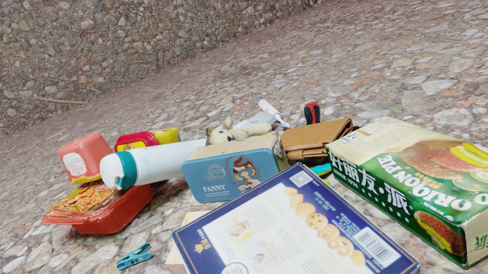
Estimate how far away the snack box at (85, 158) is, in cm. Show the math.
Endpoints: (65, 169), (112, 151)
Real span ~ 9.9 cm
Span in the image = sqrt((112 - 65)**2 + (169 - 151)**2) = 50 px
Focal length ~ 350 px
Distance from the camera = focal length * real span / span in the image = 350 * 9.9 / 50 = 69.3 cm
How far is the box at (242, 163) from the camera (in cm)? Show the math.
Endpoints: (187, 183), (283, 149)
Real span ~ 17.2 cm
Span in the image = sqrt((283 - 187)**2 + (183 - 149)**2) = 102 px
Distance from the camera = focal length * real span / span in the image = 350 * 17.2 / 102 = 59.0 cm
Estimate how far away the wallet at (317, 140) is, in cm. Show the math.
Endpoints: (282, 143), (352, 130)
Real span ~ 12.5 cm
Span in the image = sqrt((352 - 282)**2 + (143 - 130)**2) = 71 px
Distance from the camera = focal length * real span / span in the image = 350 * 12.5 / 71 = 61.6 cm
